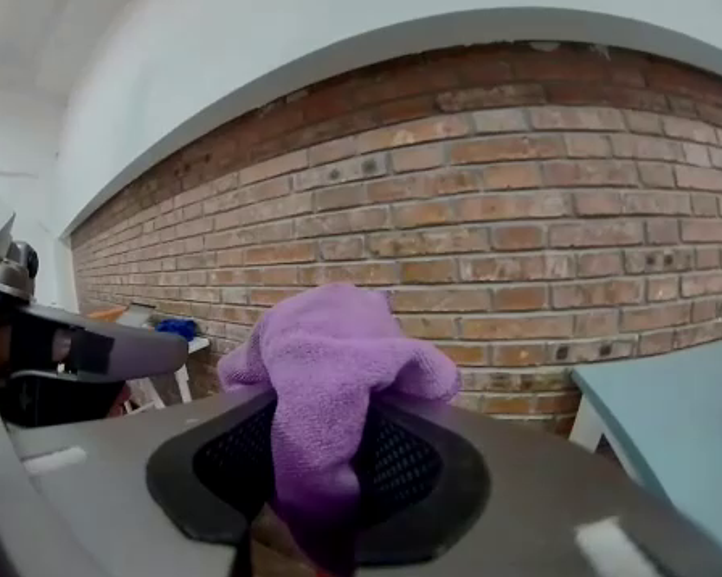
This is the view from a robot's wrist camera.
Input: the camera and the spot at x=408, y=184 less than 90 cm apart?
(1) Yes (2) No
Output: (1) Yes
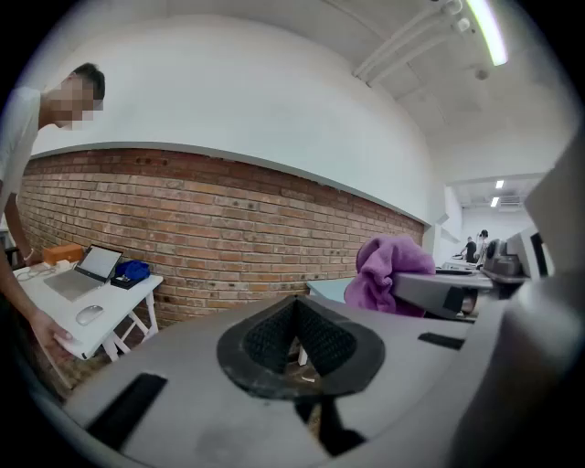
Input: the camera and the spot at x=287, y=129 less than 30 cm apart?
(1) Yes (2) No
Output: (2) No
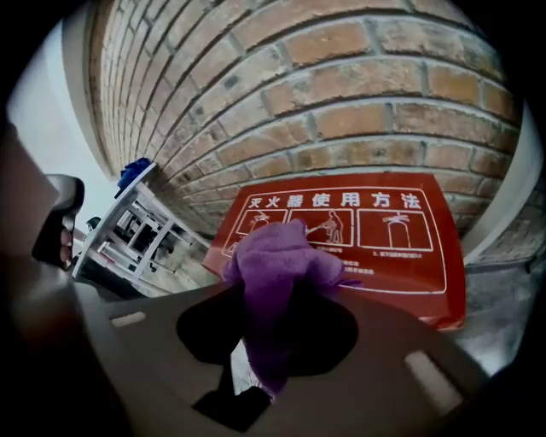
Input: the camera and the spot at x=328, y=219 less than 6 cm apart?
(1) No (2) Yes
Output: (1) No
